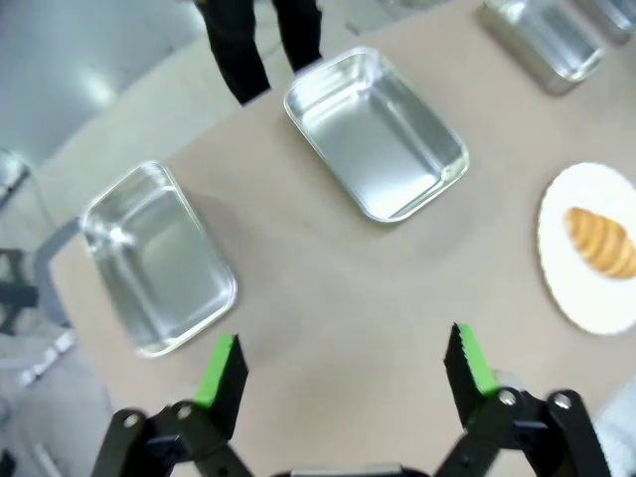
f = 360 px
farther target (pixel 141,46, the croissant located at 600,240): Pixel 141,46.
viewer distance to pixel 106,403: 47 inches.
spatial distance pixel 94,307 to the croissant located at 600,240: 24 inches.
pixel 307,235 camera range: 15 inches.
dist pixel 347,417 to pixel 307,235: 8 inches.
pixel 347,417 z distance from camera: 14 inches.
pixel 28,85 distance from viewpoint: 62 inches.
